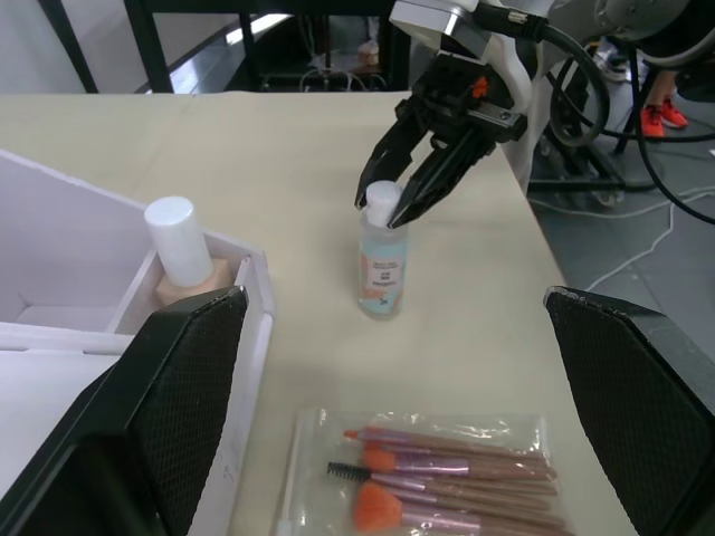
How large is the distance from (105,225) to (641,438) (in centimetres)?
27.0

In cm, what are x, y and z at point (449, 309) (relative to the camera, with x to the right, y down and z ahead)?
(7.0, 3.3, 33.5)

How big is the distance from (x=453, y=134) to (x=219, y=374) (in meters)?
0.233

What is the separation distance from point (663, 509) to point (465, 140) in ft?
0.748

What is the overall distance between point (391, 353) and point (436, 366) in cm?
3.2

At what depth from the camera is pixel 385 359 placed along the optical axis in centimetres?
30.5

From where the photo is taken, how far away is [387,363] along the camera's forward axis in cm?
30.2

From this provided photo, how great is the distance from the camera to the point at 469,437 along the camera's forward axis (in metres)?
0.262

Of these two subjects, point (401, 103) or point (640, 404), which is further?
point (401, 103)

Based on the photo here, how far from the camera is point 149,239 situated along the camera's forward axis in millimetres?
259

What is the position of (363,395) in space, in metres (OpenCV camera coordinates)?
(0.004, 0.084, 0.284)

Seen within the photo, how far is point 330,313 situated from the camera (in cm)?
33.5

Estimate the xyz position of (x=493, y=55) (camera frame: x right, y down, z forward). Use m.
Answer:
(0.077, -0.119, 0.246)

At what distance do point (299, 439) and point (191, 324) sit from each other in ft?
0.700

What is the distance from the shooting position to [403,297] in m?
0.345

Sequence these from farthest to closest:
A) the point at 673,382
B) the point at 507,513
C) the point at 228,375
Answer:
the point at 507,513 → the point at 228,375 → the point at 673,382

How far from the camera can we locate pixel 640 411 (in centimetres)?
6.8

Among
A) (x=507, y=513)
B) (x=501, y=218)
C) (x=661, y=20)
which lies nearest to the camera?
(x=507, y=513)

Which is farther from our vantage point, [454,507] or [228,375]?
[454,507]

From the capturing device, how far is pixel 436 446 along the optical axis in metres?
0.253

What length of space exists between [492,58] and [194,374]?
245 millimetres

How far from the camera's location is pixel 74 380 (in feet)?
0.502

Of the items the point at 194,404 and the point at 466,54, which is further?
the point at 466,54
